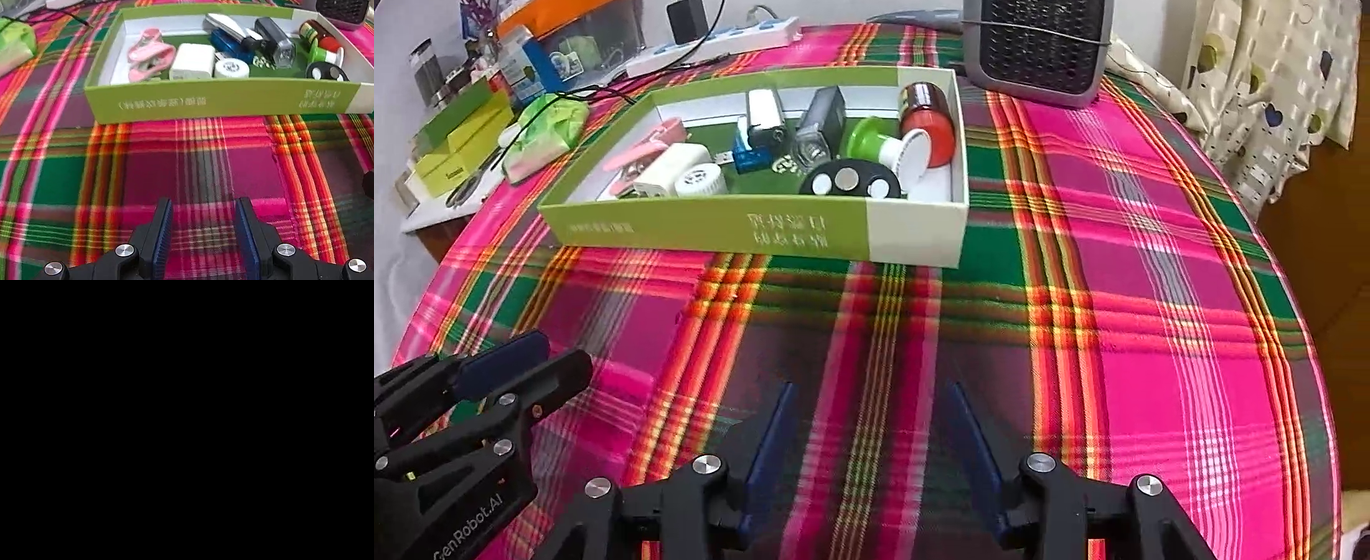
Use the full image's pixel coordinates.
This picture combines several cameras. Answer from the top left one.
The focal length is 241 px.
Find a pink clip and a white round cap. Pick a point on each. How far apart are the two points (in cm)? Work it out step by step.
Pink clip: pixel (150, 59), depth ≈ 18.8 cm
White round cap: pixel (232, 69), depth ≈ 17.7 cm
Difference in the image plane ≈ 6.7 cm
Depth difference = 18.8 - 17.7 = 1.1 cm
Total distance = sqrt(difference in the image plane^2 + depth difference^2) = sqrt(6.7^2 + 1.1^2) = 6.8 cm
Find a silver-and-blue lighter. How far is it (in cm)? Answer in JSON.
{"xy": [228, 32], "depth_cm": 21.2}
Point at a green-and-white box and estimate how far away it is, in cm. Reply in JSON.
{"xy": [234, 102], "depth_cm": 16.0}
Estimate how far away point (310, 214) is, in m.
0.128
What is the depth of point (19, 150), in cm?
15.1
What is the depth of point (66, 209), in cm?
12.6
